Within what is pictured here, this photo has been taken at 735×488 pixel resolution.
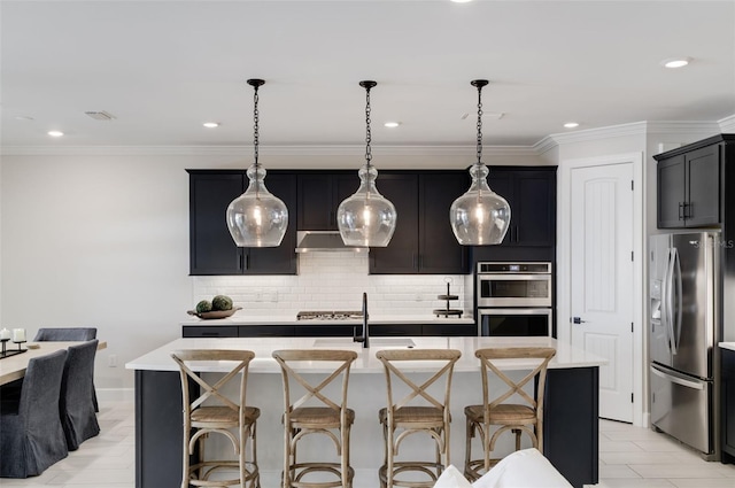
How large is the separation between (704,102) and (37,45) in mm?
4617

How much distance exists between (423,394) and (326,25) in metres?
2.01

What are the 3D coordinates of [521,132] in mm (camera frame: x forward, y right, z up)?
(5590, 1491, 1075)

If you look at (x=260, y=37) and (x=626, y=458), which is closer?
(x=260, y=37)

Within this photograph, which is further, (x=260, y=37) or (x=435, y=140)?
(x=435, y=140)

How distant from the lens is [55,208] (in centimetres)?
628

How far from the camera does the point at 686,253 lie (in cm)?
456

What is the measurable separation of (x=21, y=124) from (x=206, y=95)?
2.13 m

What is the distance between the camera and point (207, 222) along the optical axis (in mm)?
6008

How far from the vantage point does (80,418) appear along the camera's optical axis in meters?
4.83

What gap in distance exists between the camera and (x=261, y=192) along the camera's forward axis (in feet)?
12.1

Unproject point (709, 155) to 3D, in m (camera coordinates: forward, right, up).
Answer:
(4.46, 2.63, 0.68)

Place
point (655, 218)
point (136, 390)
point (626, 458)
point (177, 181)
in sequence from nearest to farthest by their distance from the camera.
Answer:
1. point (136, 390)
2. point (626, 458)
3. point (655, 218)
4. point (177, 181)

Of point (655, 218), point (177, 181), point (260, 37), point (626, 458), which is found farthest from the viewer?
point (177, 181)

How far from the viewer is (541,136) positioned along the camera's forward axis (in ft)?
18.8

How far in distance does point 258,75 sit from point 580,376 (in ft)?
9.24

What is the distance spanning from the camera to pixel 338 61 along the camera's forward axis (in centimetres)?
344

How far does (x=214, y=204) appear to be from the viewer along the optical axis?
6004 millimetres

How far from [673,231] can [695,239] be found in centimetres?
72

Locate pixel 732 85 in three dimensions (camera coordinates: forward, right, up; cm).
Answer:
(400, 252, 110)

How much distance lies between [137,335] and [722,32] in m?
5.79

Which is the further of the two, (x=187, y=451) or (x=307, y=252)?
(x=307, y=252)

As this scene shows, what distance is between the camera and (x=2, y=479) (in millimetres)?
4051
